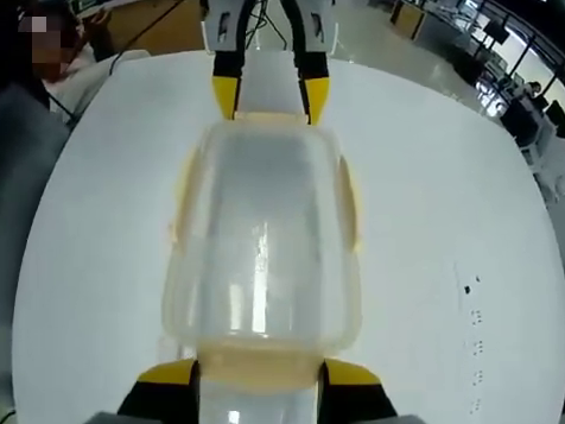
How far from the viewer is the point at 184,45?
135.2 cm

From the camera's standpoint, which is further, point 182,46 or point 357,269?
point 182,46

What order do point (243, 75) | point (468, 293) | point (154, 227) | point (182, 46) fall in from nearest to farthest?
point (154, 227) < point (468, 293) < point (243, 75) < point (182, 46)

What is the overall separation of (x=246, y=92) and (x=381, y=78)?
1.066ft

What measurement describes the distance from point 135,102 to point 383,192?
15.75 inches

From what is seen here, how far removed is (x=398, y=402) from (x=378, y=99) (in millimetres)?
481

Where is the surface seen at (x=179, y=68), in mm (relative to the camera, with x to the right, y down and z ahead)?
(-185, -284, 395)

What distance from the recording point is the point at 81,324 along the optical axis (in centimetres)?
17.1

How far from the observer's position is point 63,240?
0.684ft

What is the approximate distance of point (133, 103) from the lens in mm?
331

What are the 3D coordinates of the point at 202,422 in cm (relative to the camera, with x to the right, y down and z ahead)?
(-6.6, 18.4, 15.4)

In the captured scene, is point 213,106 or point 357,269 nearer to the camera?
point 357,269

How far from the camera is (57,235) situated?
0.209 meters

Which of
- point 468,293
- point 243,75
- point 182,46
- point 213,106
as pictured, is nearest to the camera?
point 468,293

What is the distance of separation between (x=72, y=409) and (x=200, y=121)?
0.392 meters

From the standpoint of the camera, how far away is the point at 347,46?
2.373m

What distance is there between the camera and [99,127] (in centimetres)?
29.9

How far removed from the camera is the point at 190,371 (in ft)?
0.272

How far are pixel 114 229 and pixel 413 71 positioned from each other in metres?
3.375

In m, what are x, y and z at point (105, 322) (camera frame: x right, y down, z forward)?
(-0.171, 0.104, 0.180)

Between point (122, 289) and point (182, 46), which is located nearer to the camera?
point (122, 289)

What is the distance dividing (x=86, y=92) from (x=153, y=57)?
1.494ft

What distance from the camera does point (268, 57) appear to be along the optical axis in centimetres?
44.5
